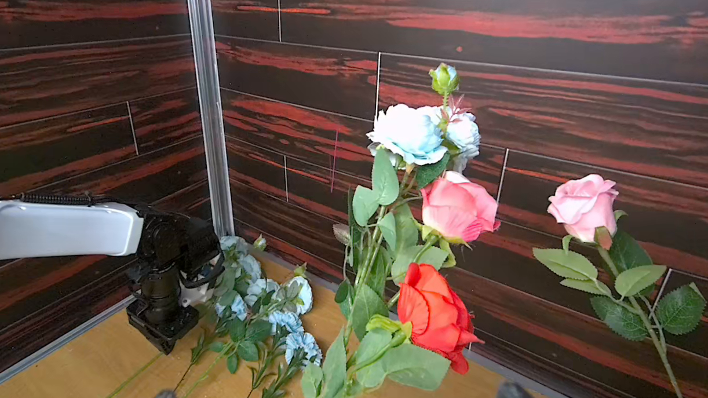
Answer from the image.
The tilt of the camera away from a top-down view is 63 deg.
